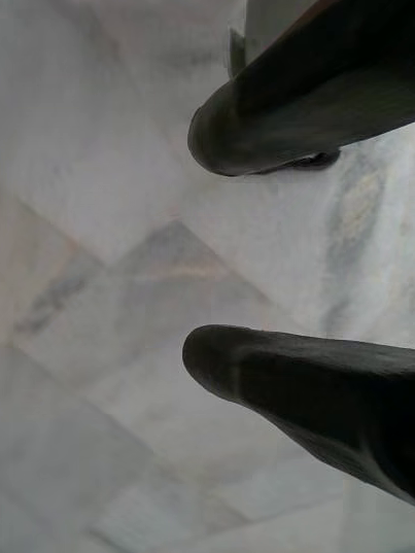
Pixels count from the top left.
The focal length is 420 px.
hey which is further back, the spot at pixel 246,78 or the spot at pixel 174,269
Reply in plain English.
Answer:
The spot at pixel 174,269 is deeper.
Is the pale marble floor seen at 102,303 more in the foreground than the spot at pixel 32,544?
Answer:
yes
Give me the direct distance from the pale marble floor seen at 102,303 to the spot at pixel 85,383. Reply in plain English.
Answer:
approx 152 mm
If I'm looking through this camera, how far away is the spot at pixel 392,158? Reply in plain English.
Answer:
I'd say 645 mm.
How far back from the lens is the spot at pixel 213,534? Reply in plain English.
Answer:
Roughly 804 mm from the viewpoint.
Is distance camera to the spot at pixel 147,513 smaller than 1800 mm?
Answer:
yes
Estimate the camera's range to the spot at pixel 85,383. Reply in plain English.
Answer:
Close to 704 mm.
